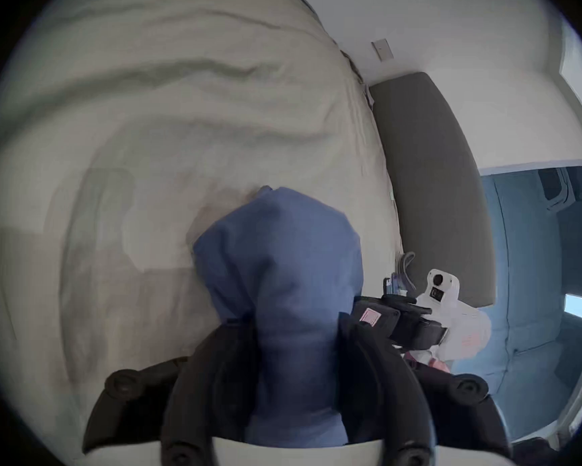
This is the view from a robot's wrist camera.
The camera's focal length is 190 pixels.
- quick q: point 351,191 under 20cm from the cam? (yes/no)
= no
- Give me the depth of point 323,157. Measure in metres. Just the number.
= 0.265
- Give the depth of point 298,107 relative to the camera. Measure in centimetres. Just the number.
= 22.7
